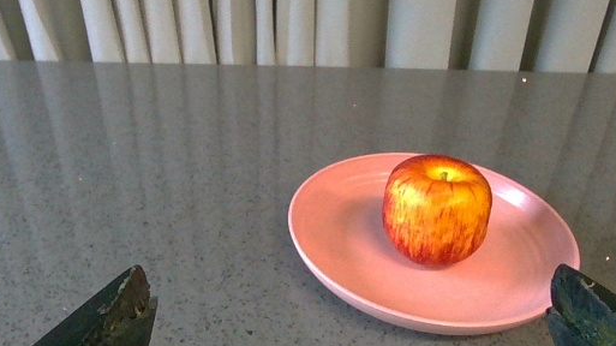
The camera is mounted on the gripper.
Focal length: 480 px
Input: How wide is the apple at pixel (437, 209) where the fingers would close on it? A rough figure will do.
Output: The real width of the apple at pixel (437, 209) is roughly 0.07 m.
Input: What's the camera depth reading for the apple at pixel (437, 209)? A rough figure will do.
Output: From the lens, the apple at pixel (437, 209) is about 0.29 m away.
